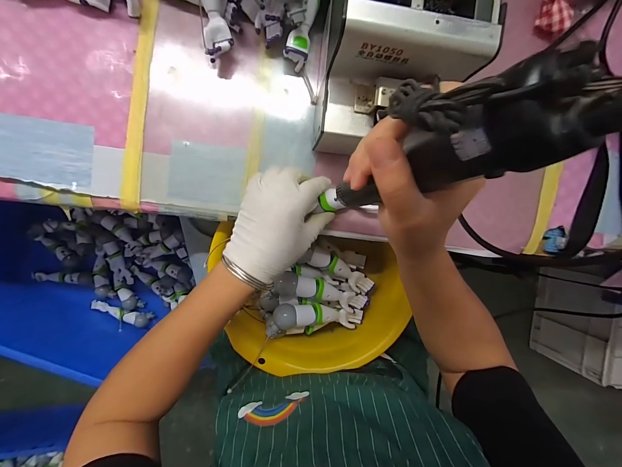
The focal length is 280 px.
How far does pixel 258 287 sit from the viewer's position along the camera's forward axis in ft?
0.96

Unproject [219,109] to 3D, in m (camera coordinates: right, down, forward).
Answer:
(-0.109, -0.147, 0.330)

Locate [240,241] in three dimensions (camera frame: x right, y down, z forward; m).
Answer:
(-0.072, 0.008, 0.287)

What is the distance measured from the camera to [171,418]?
455 mm

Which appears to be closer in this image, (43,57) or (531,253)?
(43,57)

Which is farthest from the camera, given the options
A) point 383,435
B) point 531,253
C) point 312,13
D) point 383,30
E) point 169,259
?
point 169,259

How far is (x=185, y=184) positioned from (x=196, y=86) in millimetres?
115

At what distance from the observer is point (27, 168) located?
0.31 metres

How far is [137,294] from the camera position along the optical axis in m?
0.76

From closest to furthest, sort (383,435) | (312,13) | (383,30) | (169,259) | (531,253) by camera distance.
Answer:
(383,30) < (383,435) < (312,13) < (531,253) < (169,259)

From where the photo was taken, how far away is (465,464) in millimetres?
208

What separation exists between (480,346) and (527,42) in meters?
0.39

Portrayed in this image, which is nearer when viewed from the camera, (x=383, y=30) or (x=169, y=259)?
(x=383, y=30)

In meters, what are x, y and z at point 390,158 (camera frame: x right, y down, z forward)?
(0.041, -0.039, 0.146)

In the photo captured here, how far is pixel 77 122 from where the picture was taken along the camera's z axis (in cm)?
31.4

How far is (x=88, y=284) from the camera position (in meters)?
0.75

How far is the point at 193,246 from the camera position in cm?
46.1

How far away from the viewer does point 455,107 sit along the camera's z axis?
0.10 metres

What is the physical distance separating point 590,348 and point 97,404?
1485mm

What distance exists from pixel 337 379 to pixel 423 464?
0.14 meters

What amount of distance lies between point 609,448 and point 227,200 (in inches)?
81.94

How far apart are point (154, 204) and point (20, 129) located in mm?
157

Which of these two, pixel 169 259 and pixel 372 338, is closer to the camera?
pixel 372 338
